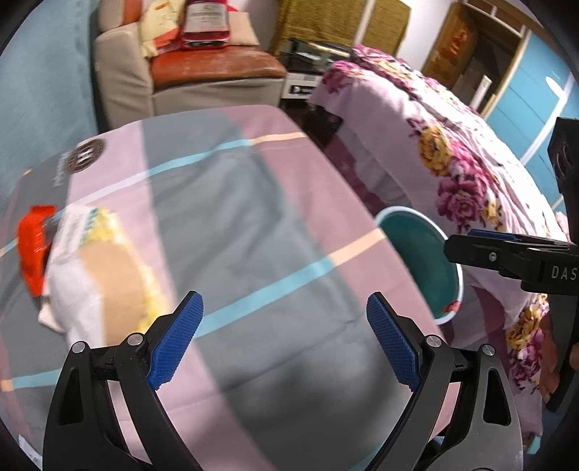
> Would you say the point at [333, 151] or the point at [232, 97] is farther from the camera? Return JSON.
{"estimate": "point at [232, 97]"}
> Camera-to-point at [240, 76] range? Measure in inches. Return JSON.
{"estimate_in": 31.7}
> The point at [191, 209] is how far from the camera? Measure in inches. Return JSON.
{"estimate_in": 9.0}
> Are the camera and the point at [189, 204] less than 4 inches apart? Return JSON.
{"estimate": false}
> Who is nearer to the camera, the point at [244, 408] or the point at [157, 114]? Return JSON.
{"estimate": "point at [244, 408]"}
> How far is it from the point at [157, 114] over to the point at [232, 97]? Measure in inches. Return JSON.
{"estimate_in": 14.1}
